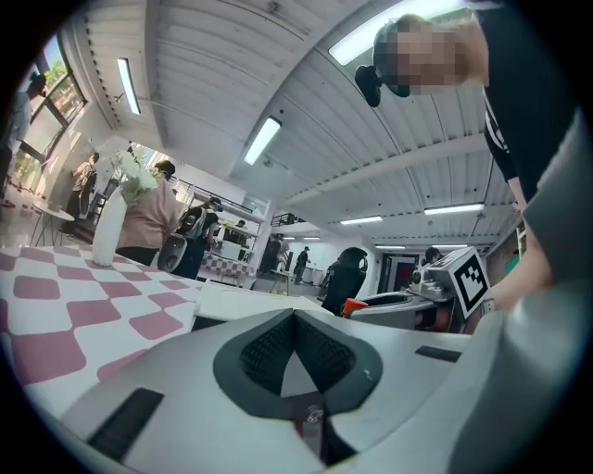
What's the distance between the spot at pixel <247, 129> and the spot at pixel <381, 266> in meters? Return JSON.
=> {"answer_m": 6.03}
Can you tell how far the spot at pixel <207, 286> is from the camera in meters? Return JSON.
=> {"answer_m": 0.24}
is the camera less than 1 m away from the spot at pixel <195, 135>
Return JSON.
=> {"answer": false}
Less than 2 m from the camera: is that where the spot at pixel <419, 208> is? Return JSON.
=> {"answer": false}
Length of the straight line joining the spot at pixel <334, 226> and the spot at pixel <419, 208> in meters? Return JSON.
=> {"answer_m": 2.68}
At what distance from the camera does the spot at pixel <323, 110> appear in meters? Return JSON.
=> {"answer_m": 1.50}
